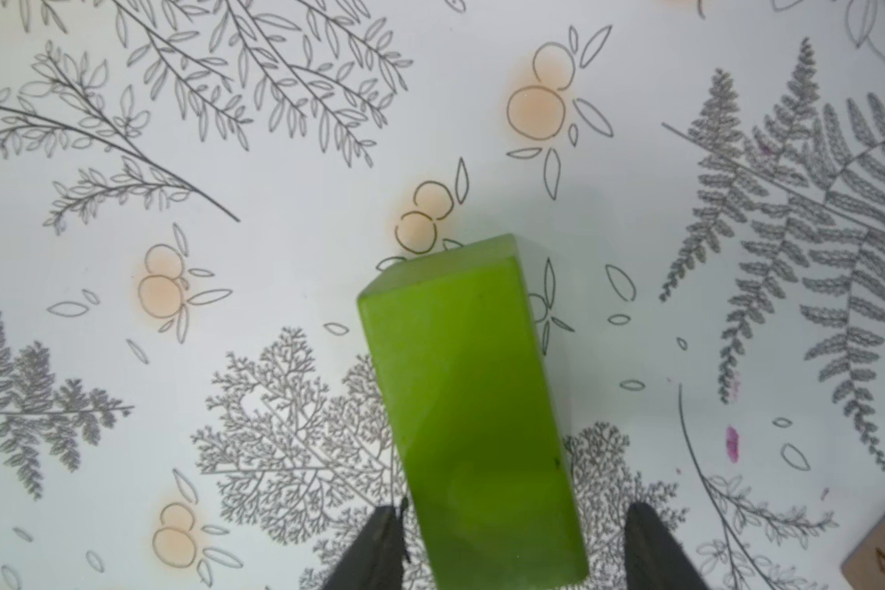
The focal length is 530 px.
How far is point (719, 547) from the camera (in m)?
0.132
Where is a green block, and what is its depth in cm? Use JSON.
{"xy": [448, 329], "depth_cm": 9.3}
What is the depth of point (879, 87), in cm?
11.8
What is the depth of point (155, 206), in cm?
12.1
